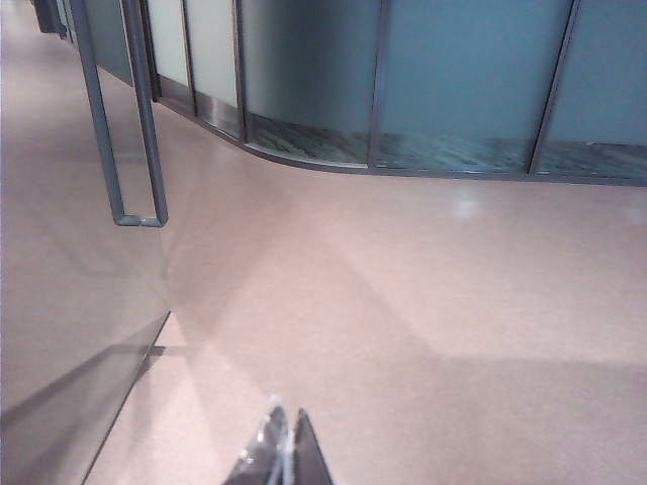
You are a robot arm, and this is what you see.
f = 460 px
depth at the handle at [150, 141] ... 45.6 in
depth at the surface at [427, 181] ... 105.8 in
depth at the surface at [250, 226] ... 82.8 in
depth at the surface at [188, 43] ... 116.7 in
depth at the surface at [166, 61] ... 125.2 in
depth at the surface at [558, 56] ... 92.3 in
